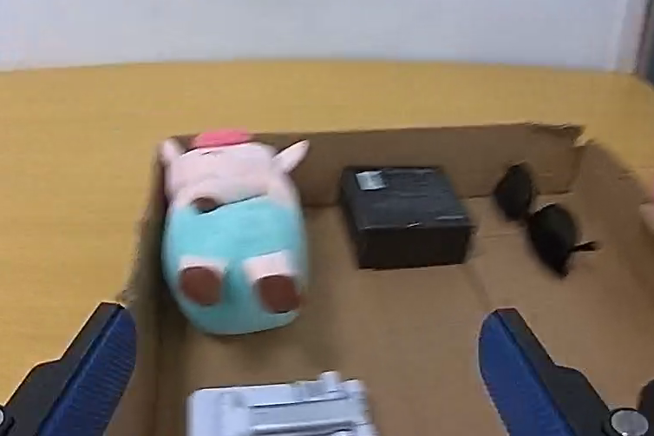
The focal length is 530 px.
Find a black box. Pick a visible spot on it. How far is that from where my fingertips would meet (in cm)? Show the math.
Where the fingertips would meet: at (307, 299), depth ≈ 13.1 cm
Black box: at (406, 219), depth ≈ 42.9 cm
Ahead = object depth − fingertip depth = 42.9 − 13.1 = 29.8 cm
Right of the fingertips ≈ 8.0 cm
Down from the fingertips ≈ 1.3 cm
Total distance = √(ahead² + right² + down²) = √(29.8² + 8.0² + 1.3²) = 30.9 cm
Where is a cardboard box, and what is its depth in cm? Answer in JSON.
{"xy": [642, 308], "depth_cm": 39.1}
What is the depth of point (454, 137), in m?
0.51
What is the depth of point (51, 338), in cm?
35.3
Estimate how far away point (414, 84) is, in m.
0.84
